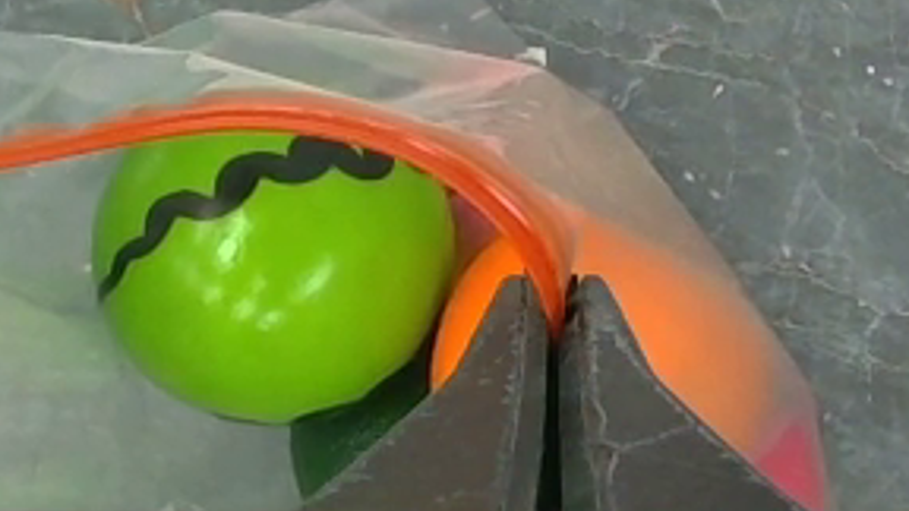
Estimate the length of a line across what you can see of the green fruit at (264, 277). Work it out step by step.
True size ≈ 7.9 cm
Endpoints: (96, 277), (449, 277)
Apparent size = 449 - 96 = 353 px
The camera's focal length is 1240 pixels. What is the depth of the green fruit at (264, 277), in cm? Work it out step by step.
Distance from the camera = focal length * true size / apparent size = 1240 * 7.9 / 353 = 27.8 cm
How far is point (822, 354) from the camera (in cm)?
40.2
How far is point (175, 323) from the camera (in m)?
0.267
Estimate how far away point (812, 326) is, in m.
0.404
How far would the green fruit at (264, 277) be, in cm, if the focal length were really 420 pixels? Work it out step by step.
Distance from the camera = focal length * true size / apparent size = 420 * 7.9 / 353 = 9.4 cm
